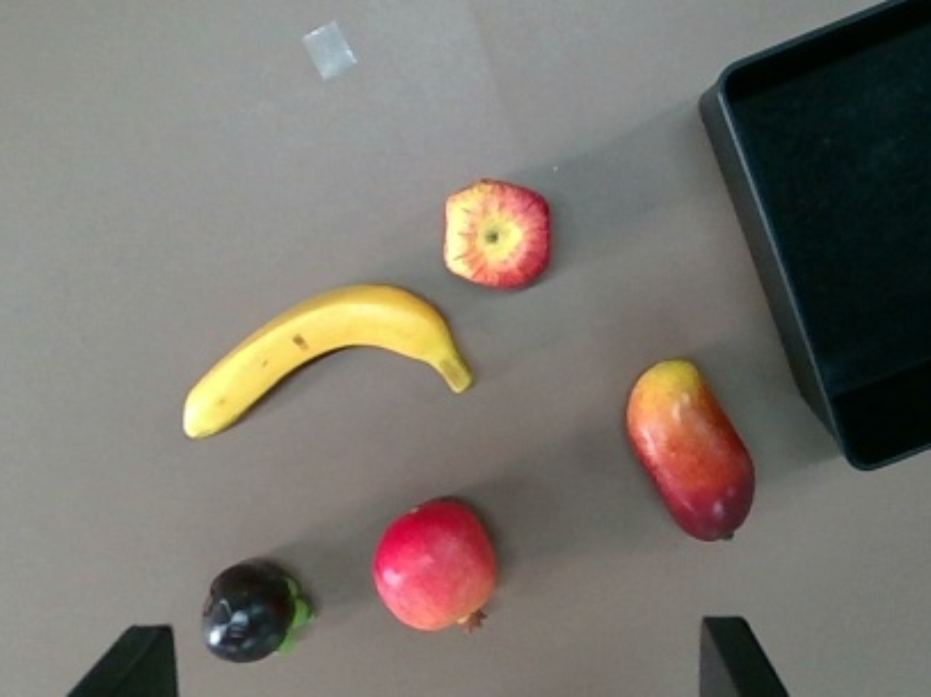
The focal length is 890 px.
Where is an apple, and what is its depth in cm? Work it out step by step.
Pixel: (499, 234)
Endpoints: (444, 235), (550, 235)
Apparent size = 550 - 444 = 106 px
Real size: about 6.1 cm
Depth = focal length * real size / apparent size = 890 * 6.1 / 106 = 51.2 cm
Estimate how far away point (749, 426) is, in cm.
59.7
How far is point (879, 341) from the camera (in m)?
0.585
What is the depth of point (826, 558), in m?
0.612
